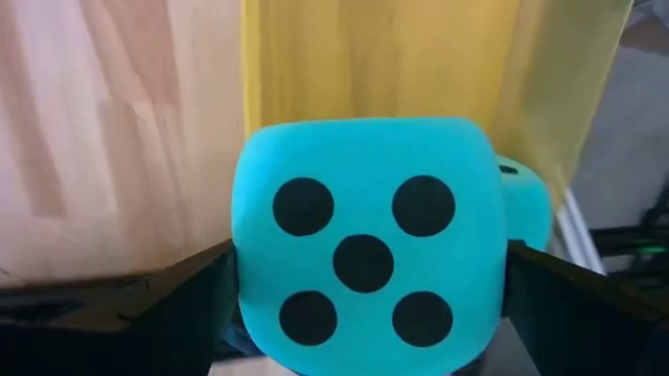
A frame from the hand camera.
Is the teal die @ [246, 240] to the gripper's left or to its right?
It's left for the teal die @ [246, 240].

